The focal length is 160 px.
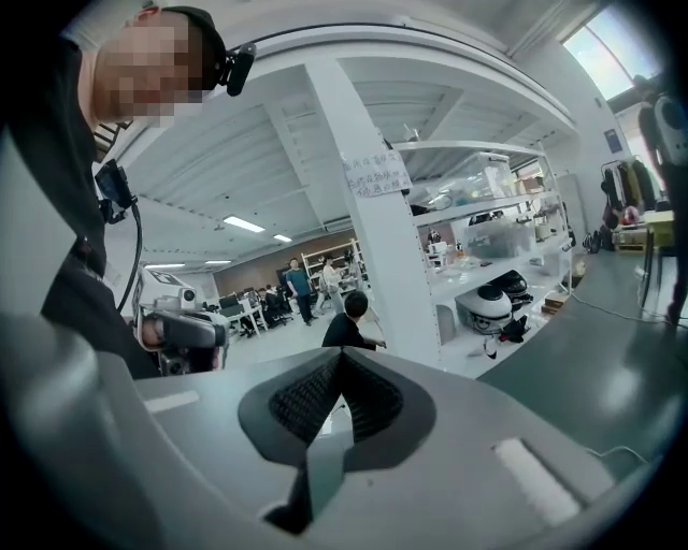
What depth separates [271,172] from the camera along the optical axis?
2058 millimetres

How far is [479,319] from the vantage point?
2.902 feet

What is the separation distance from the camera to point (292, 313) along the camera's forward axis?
459.1 centimetres

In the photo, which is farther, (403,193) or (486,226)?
(486,226)

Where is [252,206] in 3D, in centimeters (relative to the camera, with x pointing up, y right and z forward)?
(126.2, -179.0, 277.1)

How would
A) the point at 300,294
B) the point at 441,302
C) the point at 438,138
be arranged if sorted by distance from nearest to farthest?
the point at 441,302
the point at 438,138
the point at 300,294

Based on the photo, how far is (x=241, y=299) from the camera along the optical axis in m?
3.787

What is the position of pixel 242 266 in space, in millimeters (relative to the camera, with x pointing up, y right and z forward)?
(141, -2879, 4134)

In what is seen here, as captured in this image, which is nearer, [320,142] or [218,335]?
[218,335]

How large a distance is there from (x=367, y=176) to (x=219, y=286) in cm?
518.4

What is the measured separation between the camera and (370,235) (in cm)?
65.9

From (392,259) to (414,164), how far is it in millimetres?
846

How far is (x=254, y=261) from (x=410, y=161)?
4396mm

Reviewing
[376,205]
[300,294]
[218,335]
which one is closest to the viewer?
[218,335]

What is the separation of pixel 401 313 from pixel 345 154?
2.501 feet

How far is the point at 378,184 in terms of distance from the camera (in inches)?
25.43

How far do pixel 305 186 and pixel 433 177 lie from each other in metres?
2.020

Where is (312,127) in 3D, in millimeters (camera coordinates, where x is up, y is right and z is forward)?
(1760, -394, 1568)

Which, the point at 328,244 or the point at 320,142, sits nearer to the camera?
the point at 320,142

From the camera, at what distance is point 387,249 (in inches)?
26.32

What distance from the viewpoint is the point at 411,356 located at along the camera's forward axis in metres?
0.723

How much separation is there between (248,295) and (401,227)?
4.372m

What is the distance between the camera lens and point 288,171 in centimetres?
217.2
